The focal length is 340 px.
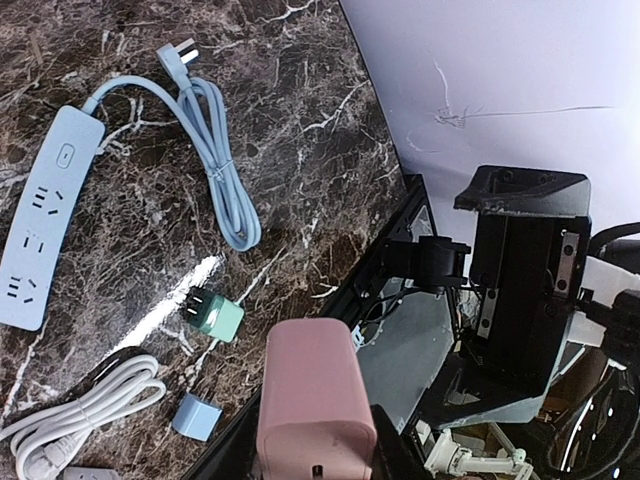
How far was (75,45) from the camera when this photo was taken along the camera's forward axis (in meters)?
0.217

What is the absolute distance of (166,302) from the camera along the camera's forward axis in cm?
31.3

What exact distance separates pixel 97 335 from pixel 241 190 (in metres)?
0.192

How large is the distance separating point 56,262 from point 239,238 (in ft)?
0.614

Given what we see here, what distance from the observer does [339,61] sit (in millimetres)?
478

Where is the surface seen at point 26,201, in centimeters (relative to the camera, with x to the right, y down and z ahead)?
(-20.9, -2.9, 19.0)

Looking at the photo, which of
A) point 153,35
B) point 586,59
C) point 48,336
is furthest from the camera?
point 586,59

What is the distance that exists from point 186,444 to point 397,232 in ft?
1.600

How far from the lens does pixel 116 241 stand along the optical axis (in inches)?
10.73

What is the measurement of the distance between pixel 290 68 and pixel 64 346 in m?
0.406

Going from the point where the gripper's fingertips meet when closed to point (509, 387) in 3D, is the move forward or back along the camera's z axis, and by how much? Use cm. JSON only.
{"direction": "forward", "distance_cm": 6.7}

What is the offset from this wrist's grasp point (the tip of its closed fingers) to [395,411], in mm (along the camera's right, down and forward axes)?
(191, 339, 618)

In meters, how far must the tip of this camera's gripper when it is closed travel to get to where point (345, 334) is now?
0.028

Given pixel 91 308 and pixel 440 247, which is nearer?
pixel 91 308

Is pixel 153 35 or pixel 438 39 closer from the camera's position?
pixel 153 35

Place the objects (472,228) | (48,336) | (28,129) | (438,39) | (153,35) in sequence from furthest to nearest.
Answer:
(472,228)
(438,39)
(153,35)
(48,336)
(28,129)

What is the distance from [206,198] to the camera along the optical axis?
339 mm

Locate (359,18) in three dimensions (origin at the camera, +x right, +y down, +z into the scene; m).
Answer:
(0.084, -0.390, 0.511)

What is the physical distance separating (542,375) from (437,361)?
0.791m

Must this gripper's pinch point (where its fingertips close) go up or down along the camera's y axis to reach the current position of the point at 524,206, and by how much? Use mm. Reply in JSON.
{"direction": "up", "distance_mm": 68}

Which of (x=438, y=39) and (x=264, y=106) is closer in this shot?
(x=264, y=106)

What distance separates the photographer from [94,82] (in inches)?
9.39

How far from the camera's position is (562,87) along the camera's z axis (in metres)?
0.402

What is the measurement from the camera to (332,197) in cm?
48.5

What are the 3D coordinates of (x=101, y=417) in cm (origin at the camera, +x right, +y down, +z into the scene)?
(-18.4, 15.5, 23.4)

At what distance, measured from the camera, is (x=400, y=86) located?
0.577 metres

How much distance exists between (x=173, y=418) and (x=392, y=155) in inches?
21.19
